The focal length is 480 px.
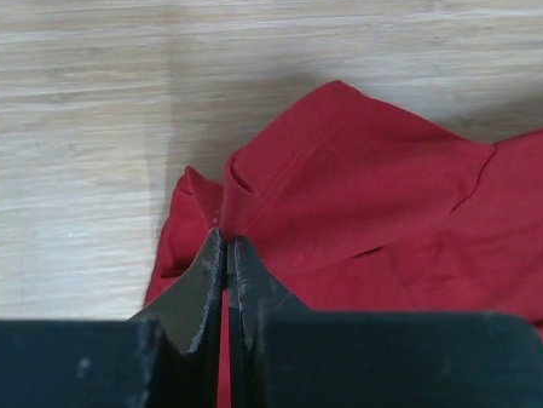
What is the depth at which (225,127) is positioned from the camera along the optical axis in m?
0.32

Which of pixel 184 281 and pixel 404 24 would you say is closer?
pixel 184 281

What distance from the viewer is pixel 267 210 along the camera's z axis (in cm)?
27.5

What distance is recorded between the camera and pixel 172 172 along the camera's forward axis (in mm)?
324

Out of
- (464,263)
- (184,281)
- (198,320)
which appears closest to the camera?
(198,320)

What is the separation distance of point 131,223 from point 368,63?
19.8 cm

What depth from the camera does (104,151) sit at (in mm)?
312

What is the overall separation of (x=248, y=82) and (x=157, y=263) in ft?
0.46

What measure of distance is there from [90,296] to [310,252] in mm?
164

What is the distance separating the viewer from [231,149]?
327 millimetres

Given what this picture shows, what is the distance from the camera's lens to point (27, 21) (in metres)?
0.28

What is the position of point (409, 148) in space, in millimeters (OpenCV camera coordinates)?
(87, -35, 305)

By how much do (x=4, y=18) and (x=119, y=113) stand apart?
91 mm

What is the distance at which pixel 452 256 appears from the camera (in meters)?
0.35

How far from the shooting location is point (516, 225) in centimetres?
34.8

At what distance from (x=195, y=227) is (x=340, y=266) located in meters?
0.10

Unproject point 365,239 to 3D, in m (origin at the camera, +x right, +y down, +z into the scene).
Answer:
(0.060, 0.022, 0.308)

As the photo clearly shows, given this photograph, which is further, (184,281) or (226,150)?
(226,150)

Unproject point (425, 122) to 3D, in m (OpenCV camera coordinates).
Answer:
(0.100, -0.053, 0.314)

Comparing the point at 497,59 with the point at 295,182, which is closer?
the point at 295,182

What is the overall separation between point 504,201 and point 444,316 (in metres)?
0.34

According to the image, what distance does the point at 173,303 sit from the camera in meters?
0.09

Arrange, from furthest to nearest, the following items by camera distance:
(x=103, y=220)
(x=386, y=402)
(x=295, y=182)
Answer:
1. (x=103, y=220)
2. (x=295, y=182)
3. (x=386, y=402)
